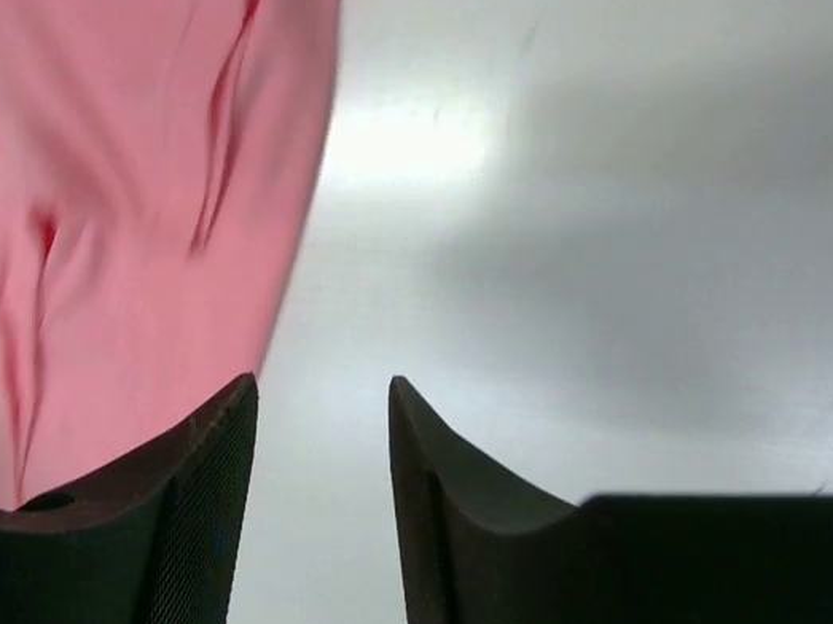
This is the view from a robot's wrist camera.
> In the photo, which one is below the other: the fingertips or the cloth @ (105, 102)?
The fingertips.
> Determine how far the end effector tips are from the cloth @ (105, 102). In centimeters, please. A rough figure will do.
16 cm.
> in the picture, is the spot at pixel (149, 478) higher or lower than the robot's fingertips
Lower.
